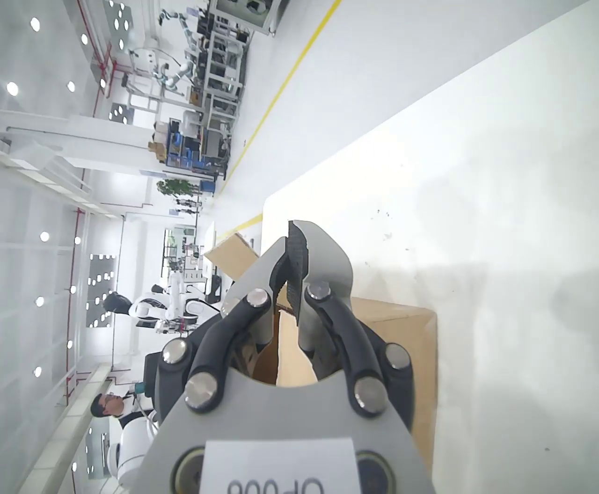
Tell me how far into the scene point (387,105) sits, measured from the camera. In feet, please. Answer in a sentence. The distance from the camera to point (387,105) comes out to 3.7 ft.
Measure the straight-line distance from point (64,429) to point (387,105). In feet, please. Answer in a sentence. Measured in 3D, the distance from point (64,429) to point (387,105) is 25.9 ft.
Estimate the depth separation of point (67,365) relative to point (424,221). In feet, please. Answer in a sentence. The distance from the camera to point (67,365) exceeds that to point (424,221) by 17.0 ft.
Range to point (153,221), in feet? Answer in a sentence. The camera sees point (153,221) at a depth of 22.1 ft.
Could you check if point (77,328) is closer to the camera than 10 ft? Nope
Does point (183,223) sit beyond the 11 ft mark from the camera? Yep
